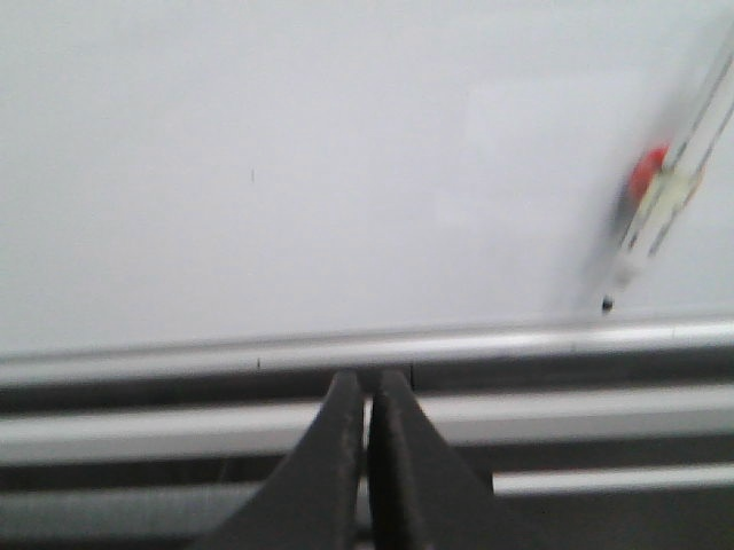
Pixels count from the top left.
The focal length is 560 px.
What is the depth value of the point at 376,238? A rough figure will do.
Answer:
Looks like 0.28 m.
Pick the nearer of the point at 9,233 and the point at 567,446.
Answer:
The closer one is the point at 9,233.
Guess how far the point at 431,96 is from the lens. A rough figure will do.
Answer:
About 0.25 m from the camera.
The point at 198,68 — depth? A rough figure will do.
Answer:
The camera is 0.24 m from the point at 198,68.
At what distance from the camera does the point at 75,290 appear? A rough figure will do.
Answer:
Looks like 0.29 m.
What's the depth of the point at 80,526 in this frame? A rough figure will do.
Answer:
About 0.37 m from the camera.
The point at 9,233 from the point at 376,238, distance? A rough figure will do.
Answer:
It's about 0.18 m.
